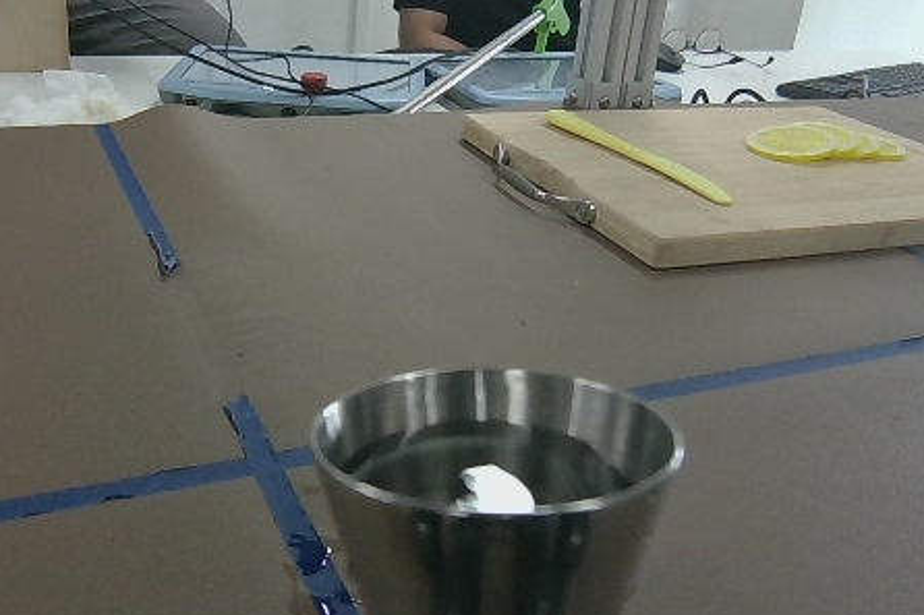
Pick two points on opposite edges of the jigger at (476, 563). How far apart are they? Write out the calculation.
Physical size: about 3.9 cm
Edges: (338, 563), (639, 563)
Size in the image = 639 - 338 = 301 px
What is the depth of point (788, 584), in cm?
28.1
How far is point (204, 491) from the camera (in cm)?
29.9
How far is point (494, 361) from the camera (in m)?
0.39
